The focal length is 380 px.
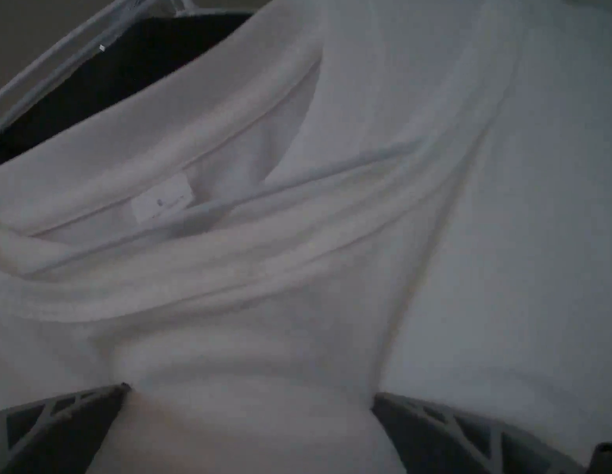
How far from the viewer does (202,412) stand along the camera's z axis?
11.1cm

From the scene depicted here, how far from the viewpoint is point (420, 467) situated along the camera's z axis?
0.280ft

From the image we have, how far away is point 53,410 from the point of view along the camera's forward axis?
0.077 meters

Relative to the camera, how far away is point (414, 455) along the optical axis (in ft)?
0.289

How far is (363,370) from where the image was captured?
0.394 feet

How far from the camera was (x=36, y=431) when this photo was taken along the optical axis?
0.216ft

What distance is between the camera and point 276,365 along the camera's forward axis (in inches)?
4.56

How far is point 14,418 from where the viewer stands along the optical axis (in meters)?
0.068

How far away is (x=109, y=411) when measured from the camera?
0.096 metres
